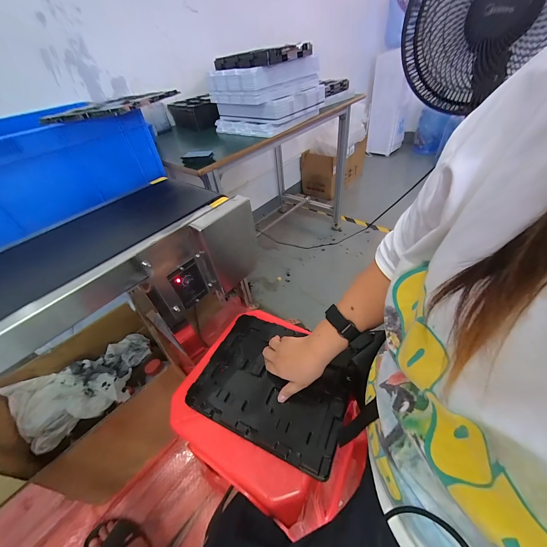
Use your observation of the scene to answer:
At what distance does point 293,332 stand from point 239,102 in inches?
31.39

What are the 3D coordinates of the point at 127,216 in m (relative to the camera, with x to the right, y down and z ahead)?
(-0.307, -0.120, 0.522)

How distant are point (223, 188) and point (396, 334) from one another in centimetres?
146.1

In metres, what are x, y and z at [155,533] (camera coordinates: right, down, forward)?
(-0.338, 0.746, 0.711)

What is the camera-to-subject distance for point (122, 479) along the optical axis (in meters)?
0.737

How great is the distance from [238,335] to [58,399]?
1.847ft

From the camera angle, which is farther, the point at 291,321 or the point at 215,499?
the point at 291,321

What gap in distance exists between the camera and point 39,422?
0.643 metres

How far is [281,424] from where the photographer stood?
0.420m

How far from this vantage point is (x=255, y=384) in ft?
1.590

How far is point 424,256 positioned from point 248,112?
85.4 cm

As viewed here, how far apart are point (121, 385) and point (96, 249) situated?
429mm

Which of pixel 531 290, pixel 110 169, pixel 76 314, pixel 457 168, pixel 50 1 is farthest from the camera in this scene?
pixel 50 1

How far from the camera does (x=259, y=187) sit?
1.757 meters

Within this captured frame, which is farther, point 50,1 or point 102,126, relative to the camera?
point 50,1

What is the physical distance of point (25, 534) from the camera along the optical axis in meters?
0.728

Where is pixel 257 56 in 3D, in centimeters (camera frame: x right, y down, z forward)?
(-4.8, -63.4, 72.5)

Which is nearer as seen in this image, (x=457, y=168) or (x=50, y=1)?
(x=457, y=168)

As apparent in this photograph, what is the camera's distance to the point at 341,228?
1.733 m

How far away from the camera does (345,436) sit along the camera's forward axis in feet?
1.132

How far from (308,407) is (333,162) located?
74.63 inches

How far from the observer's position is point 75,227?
484mm

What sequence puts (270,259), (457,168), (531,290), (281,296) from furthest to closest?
1. (270,259)
2. (281,296)
3. (457,168)
4. (531,290)
